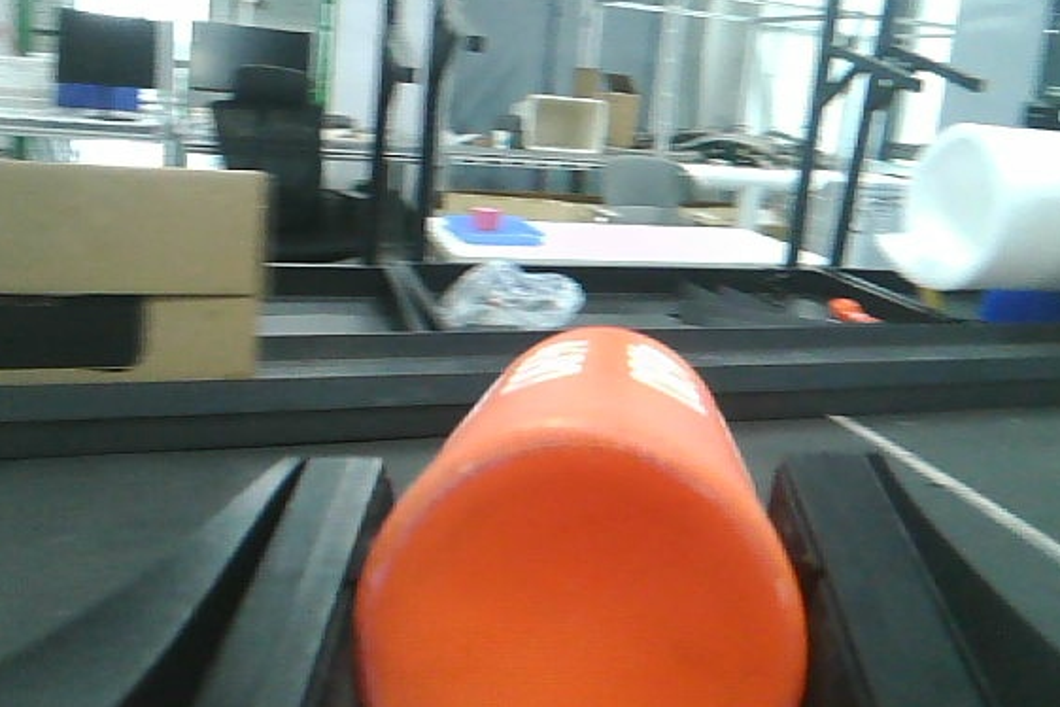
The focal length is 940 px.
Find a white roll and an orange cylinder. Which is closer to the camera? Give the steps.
White roll: at (1013, 206), depth ≈ 163.1 cm
Orange cylinder: at (584, 575), depth ≈ 10.5 cm
Comparison: 10.5 < 163.1
Closer to the camera: orange cylinder
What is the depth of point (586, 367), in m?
0.145
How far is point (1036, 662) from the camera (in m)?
0.083
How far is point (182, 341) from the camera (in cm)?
90.4
